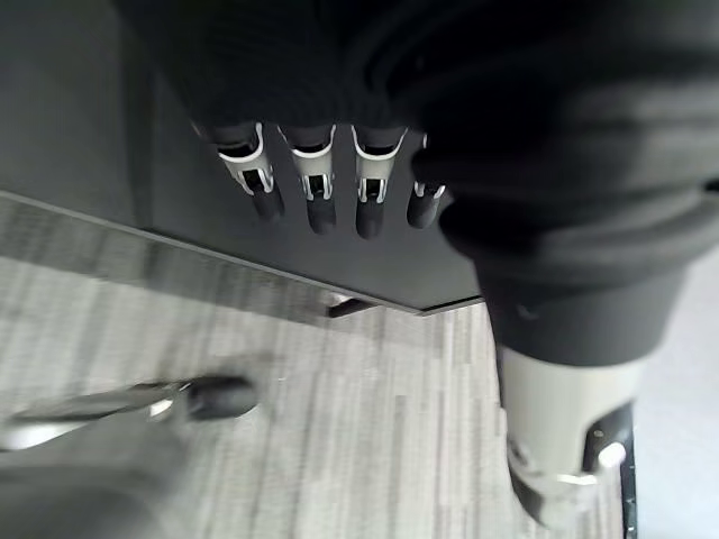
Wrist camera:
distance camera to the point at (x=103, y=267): 55.3 cm.
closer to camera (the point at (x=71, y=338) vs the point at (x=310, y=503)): The point at (x=71, y=338).
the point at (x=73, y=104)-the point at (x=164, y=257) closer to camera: The point at (x=73, y=104).
